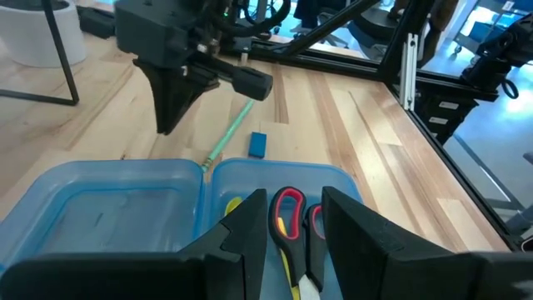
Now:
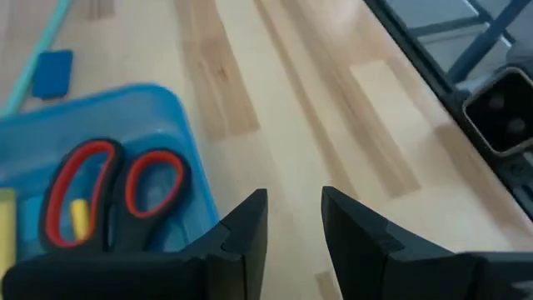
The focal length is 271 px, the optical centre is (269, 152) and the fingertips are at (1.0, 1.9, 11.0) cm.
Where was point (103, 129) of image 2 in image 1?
[296, 183]
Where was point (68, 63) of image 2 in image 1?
[265, 141]
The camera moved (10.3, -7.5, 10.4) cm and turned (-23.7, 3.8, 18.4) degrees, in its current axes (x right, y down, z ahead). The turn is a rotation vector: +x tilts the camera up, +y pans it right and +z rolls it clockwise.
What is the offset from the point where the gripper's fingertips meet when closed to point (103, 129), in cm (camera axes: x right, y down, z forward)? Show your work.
In image 1: (296, 183)
Lens distortion: small
With the camera's turn undone = (296, 183) rotated by (23.7, -3.8, -18.4) degrees = (269, 63)
Parallax in x = 269 - 103 = 166 px
Pixels from centre = 269 - 269 = 0 px
Depth = (focal length * move right - pixels from centre * move ahead) / parallax = (271 * 10.3 - 0 * 10.4) / 166 = (2791.3 - 0) / 166 = 2791.3 / 166 = 16.8 cm
Right of the camera = (x - centre x) * depth / focal length = (103 - 269) * 16.8 / 271 = -10.3 cm
Down from the camera = (y - centre y) * depth / focal length = (129 - 152) * 16.8 / 271 = -1.4 cm
From the fingertips = (right, down, depth) - fingertips = (-10.3, -1.4, 16.8) - (1.0, 1.9, 11.0) = (-11.3, -3.3, 5.8) cm
Between the fingers? no
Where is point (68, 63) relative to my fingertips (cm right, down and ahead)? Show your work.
In image 1: (265, 141)
Lens distortion: small
With the camera's turn undone = (265, 141) rotated by (23.7, -3.8, -18.4) degrees = (223, 27)
Parallax in x = 223 - 68 = 155 px
Pixels from centre = 223 - 269 = -46 px
Depth = (focal length * move right - pixels from centre * move ahead) / parallax = (271 * 10.3 - (-46) * 10.4) / 155 = (2791.3 - (-478.4)) / 155 = 3269.7 / 155 = 21.1 cm
Right of the camera ≈ -15.9 cm
Down from the camera ≈ -7.0 cm
From the fingertips = (right, down, depth) - fingertips = (-15.9, -7.0, 21.1) - (1.0, 1.9, 11.0) = (-16.9, -8.9, 10.1) cm
Between the fingers? no
